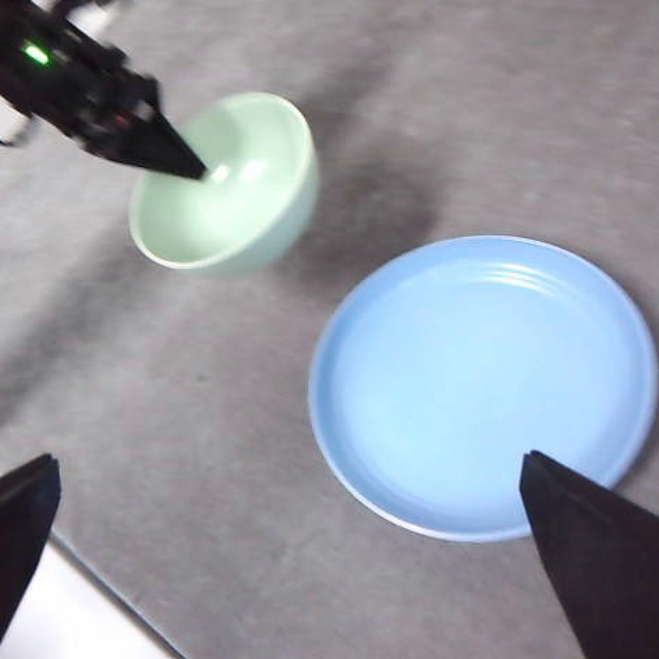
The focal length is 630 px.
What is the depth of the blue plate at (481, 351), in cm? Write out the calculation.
Physical span ≈ 20.0 cm
Opposite edges: (333, 471), (629, 298)
Span in the image = √((629 − 333)² + (471 − 298)²) = 343 px
Distance from the camera = focal length × physical span / span in the image = 630 × 20.0 / 343 = 36.7 cm
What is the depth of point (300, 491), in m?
0.41
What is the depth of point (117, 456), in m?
0.48
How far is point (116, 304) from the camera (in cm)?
56.2
